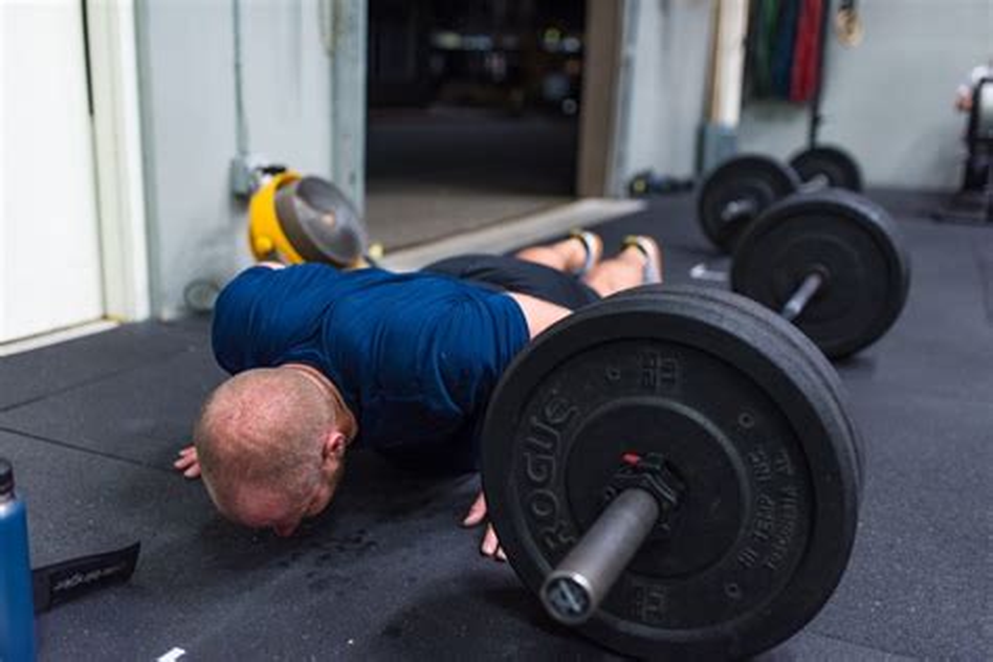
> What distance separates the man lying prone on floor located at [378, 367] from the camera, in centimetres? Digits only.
229
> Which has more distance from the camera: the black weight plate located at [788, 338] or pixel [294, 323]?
pixel [294, 323]
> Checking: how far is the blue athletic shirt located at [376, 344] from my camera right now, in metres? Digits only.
2.30
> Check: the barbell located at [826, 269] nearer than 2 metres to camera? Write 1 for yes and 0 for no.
0
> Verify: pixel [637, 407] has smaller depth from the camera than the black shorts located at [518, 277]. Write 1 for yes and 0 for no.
1
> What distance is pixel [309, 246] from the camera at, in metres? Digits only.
3.39
